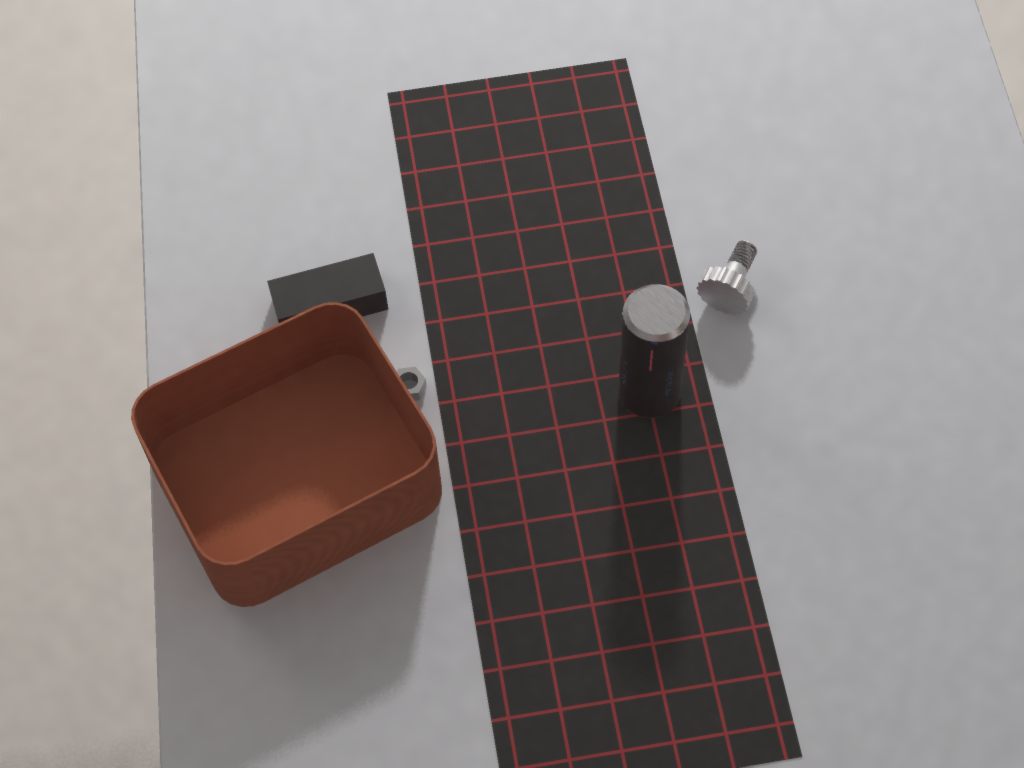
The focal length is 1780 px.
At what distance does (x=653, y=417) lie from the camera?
1.496 m

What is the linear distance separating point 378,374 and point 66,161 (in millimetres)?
1139

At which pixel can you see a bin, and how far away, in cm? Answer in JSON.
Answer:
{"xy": [289, 452], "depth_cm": 149.1}

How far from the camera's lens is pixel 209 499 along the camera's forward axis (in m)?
1.472

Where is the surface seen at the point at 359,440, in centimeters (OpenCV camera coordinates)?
(-12.8, 4.7, 149.5)

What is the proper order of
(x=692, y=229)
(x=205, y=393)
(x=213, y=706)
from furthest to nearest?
(x=692, y=229) → (x=205, y=393) → (x=213, y=706)

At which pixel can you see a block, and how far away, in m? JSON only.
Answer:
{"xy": [331, 287], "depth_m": 1.538}

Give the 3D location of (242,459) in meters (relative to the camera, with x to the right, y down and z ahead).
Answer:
(-0.226, 0.063, 1.489)

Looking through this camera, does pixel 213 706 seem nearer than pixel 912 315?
Yes

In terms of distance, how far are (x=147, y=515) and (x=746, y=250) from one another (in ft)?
3.191

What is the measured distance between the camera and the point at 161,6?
5.706 feet

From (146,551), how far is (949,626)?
3.649ft

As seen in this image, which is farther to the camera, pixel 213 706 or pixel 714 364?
pixel 714 364

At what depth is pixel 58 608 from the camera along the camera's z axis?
84.62 inches

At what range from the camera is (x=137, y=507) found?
2.213m

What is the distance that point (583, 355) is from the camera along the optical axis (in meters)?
1.533

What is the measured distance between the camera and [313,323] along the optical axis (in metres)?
1.481

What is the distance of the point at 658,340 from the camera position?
138.7 cm

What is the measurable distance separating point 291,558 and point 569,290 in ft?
1.173
